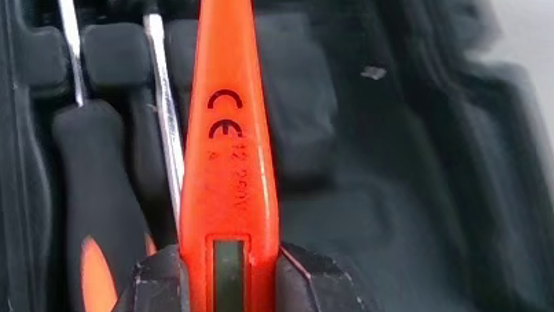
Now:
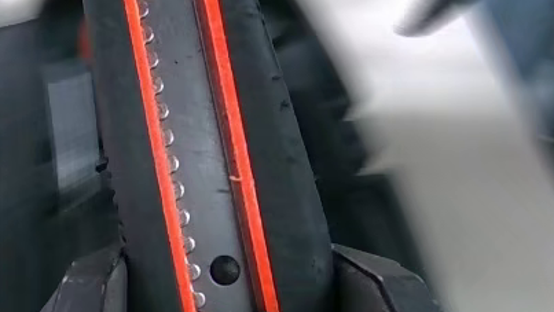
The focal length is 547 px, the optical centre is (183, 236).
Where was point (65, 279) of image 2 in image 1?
on the gripper
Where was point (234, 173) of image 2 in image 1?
moved
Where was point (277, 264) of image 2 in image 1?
moved
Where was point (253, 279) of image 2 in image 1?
moved
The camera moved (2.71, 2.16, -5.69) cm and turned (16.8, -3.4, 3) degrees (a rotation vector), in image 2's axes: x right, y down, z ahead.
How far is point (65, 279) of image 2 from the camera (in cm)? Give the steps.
In image 1: it moves with the camera, so can't triangulate
Depth by eye ≈ 7.7 cm
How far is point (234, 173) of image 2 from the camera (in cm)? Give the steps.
In image 1: it moved, so can't triangulate
Depth by eye ≈ 8.8 cm
